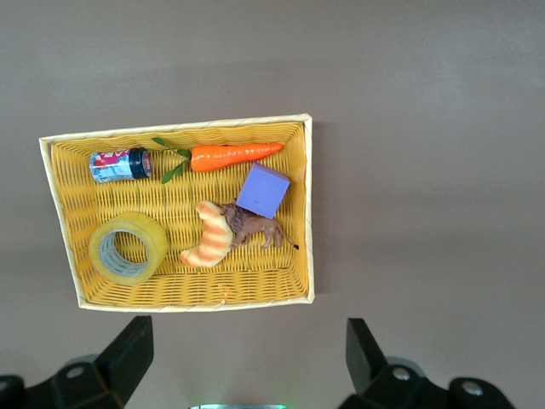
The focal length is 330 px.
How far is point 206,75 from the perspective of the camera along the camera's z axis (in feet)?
1.67

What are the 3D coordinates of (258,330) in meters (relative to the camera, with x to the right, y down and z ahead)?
(-0.030, 0.231, 0.611)

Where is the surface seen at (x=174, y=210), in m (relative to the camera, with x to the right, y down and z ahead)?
(-0.168, 0.009, 0.557)

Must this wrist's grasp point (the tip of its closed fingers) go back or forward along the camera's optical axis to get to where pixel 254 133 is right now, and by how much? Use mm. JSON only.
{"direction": "forward", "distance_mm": 320}

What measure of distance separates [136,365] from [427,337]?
0.61m

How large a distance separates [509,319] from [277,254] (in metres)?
0.45

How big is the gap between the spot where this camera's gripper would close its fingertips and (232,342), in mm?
499

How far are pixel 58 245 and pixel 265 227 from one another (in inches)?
14.60

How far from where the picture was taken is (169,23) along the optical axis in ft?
1.61

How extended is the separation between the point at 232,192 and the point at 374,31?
33.0cm

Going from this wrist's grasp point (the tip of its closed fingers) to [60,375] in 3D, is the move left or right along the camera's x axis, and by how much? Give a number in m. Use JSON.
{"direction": "left", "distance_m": 0.057}

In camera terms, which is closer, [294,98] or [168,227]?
[294,98]

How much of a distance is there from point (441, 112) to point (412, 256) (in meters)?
0.24

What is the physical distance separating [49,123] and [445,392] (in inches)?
24.61

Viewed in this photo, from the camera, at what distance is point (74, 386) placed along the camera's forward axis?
99 millimetres

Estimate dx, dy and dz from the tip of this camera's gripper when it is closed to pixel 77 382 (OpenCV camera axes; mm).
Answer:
(-50, -5, -63)

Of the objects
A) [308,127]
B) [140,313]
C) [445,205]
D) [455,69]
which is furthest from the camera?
[140,313]

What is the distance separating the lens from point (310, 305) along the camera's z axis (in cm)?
59.7

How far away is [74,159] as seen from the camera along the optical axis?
1.664 ft

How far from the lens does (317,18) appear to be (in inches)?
19.19

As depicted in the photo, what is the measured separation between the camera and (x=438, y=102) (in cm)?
51.3

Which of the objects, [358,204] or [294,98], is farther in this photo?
[358,204]

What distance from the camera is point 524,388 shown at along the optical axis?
0.63 m

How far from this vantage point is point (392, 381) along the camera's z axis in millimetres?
101

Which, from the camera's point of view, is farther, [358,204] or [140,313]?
[140,313]

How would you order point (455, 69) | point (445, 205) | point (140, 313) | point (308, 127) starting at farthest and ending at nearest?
point (140, 313), point (445, 205), point (455, 69), point (308, 127)

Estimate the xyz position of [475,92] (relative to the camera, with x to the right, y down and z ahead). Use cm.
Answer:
(31.4, -17.7, 50.9)
